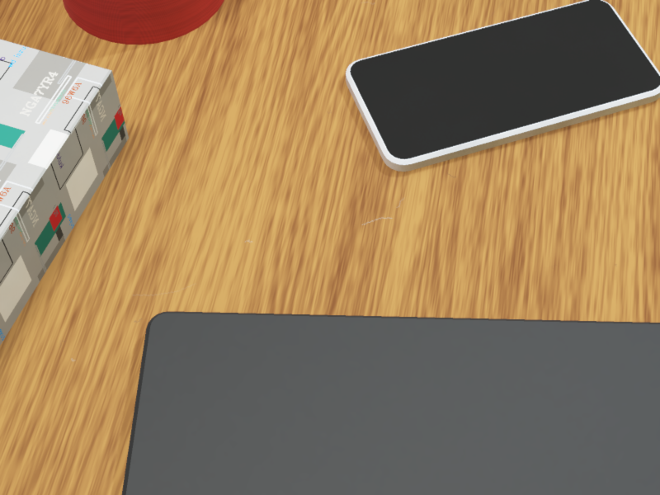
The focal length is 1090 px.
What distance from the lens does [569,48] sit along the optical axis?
0.54 metres

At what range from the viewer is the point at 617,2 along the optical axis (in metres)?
0.57

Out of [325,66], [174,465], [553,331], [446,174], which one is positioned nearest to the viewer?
[174,465]

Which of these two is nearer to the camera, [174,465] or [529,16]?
[174,465]

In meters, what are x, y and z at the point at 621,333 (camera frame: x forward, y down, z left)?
(0.447, 0.035, -0.120)

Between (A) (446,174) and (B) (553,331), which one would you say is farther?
(A) (446,174)

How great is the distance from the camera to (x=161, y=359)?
17.41 inches

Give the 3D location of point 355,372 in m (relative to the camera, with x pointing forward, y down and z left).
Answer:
(0.438, 0.050, -0.010)

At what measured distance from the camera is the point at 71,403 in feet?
1.46

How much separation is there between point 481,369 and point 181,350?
0.12m

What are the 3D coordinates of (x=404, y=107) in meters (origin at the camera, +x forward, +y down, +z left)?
(0.522, -0.067, -0.036)

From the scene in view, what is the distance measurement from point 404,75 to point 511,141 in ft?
0.20

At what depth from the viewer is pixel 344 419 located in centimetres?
42.6

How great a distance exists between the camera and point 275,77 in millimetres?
545

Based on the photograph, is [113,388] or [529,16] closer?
[113,388]

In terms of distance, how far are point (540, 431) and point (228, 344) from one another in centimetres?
12.9

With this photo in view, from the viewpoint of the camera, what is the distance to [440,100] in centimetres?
52.5

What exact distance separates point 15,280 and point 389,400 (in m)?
0.16

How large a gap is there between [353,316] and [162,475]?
102mm

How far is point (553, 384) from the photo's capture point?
43.4cm

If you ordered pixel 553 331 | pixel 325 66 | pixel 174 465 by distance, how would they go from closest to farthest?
pixel 174 465 < pixel 553 331 < pixel 325 66

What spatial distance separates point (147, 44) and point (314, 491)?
261 millimetres

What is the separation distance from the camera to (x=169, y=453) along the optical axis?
41.9cm
